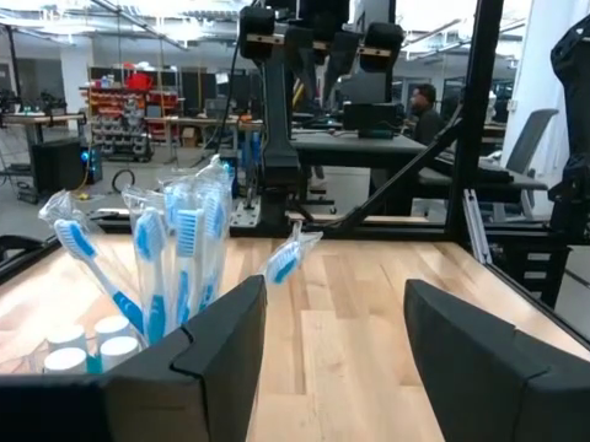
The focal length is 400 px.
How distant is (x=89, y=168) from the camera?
353.0 cm

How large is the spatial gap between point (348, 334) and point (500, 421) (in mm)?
321

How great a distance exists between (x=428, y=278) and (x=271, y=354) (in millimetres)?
229

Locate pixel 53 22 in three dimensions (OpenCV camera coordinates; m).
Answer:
(-2.298, -1.888, 3.791)

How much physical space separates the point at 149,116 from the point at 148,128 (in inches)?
4.65

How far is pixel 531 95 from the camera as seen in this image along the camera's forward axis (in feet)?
8.041

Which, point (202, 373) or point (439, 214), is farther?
point (439, 214)

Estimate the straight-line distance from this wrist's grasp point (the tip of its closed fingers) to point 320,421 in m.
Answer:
0.213

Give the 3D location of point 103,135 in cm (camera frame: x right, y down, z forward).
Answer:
(-183.8, -82.1, 383.9)

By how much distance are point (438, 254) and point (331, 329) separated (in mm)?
237

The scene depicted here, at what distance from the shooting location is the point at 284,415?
0.287 m

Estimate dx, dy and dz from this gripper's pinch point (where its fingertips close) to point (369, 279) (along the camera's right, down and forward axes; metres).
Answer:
(0.077, 0.050, 0.364)

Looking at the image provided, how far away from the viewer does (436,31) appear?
3.194 m

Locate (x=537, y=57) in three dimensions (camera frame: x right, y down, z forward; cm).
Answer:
(150.8, -101.9, 243.9)

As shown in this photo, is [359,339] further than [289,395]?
Yes

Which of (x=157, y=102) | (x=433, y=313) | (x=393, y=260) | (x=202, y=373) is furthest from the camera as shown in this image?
(x=157, y=102)

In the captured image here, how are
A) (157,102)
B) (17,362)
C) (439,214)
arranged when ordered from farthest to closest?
1. (157,102)
2. (439,214)
3. (17,362)

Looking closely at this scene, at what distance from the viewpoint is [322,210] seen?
70.6 centimetres

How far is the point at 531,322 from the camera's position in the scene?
393mm

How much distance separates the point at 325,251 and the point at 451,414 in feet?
1.532

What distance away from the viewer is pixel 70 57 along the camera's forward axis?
391.0cm

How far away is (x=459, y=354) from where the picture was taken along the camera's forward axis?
2.98 inches

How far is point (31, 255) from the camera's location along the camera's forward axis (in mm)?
509

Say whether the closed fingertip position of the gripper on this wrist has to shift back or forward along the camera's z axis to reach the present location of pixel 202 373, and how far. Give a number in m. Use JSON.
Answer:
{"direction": "back", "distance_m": 0.050}

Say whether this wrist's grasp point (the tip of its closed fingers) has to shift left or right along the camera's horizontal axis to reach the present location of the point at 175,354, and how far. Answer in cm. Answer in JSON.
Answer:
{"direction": "left", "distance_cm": 3.1}

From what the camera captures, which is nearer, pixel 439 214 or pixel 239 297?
pixel 239 297

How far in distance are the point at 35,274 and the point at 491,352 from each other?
0.535 metres
